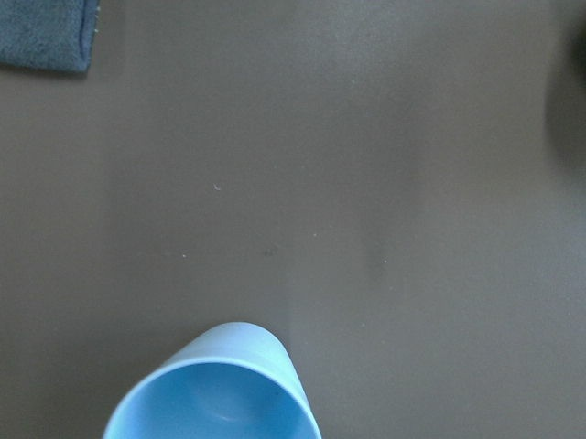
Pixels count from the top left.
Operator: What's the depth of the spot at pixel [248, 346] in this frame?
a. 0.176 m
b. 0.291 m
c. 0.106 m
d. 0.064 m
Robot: a
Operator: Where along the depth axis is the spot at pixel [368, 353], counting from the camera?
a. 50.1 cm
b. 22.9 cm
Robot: b
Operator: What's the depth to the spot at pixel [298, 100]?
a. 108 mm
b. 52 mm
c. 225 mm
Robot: c
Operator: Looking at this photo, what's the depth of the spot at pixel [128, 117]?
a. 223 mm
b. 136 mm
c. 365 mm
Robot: a
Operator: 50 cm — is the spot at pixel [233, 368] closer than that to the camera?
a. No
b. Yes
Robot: b
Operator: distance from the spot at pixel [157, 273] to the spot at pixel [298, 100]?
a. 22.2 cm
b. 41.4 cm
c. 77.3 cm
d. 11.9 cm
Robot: d
